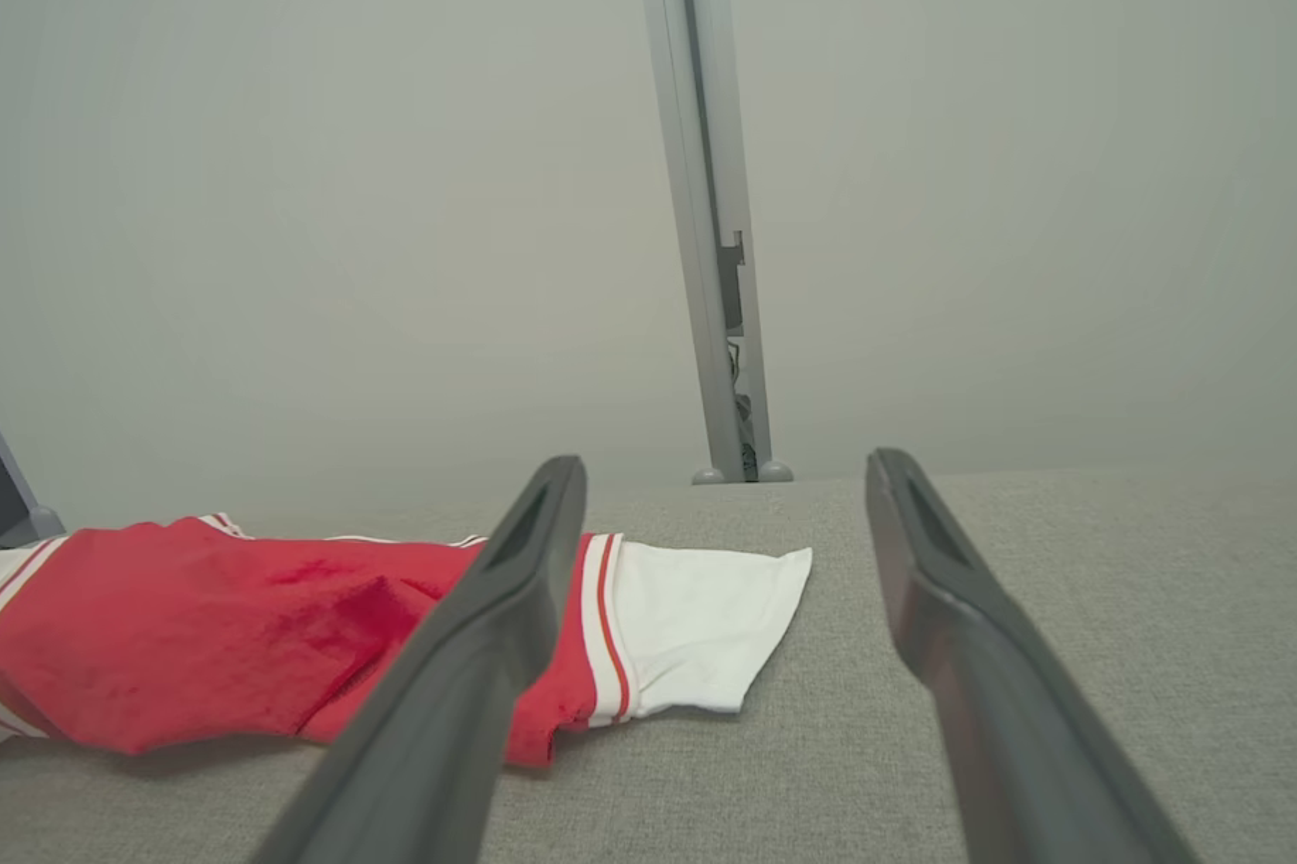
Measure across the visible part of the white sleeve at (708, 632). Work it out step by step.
Actual size: about 7.8 cm
Opposite edges: (613, 628), (782, 636)
Size in pixels = sqrt((782 - 613)^2 + (636 - 628)^2) = 169 px
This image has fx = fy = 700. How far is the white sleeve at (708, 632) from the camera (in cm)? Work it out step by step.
Depth = focal length * actual size / size in pixels = 700 * 7.8 / 169 = 32.3 cm
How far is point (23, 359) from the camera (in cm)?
81.8
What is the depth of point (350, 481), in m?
0.834
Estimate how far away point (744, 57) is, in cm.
62.6
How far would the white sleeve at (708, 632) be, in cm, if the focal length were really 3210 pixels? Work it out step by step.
Depth = focal length * actual size / size in pixels = 3210 * 7.8 / 169 = 148.2 cm
